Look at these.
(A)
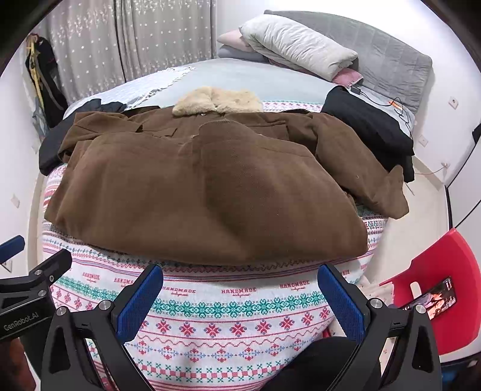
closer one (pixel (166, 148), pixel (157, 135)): pixel (166, 148)
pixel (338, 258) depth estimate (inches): 8.9
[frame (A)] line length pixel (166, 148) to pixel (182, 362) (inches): 11.4
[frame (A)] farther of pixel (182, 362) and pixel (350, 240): pixel (350, 240)
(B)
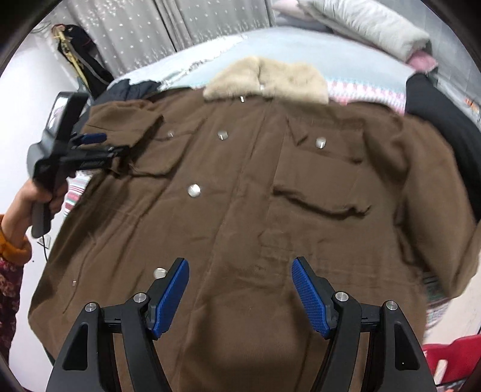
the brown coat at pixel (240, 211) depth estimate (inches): 8.2
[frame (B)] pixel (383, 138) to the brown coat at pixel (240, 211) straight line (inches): 8.5
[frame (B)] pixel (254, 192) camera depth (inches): 8.6
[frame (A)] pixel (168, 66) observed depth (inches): 69.9
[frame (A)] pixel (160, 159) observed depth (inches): 9.5
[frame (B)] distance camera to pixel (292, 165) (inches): 9.0
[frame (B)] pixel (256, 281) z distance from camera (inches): 6.5
